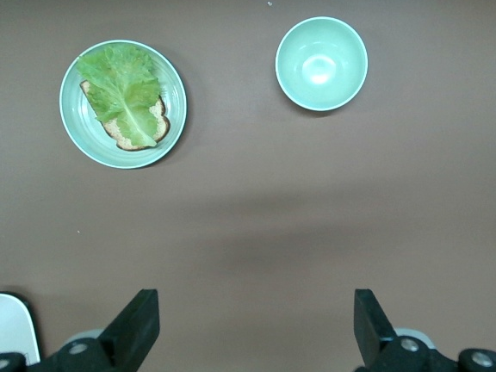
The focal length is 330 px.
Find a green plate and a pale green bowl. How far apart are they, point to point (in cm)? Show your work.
Green plate: at (87, 133), depth ≈ 53.5 cm
Pale green bowl: at (322, 54), depth ≈ 52.5 cm
Difference across the image ≈ 39.7 cm
Depth difference = 53.5 - 52.5 = 1.0 cm
Distance = √(difference across the image² + depth difference²) = √(39.7² + 1.0²) = 39.7 cm
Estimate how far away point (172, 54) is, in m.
0.539
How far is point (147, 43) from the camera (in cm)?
53.7
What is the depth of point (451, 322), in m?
0.588
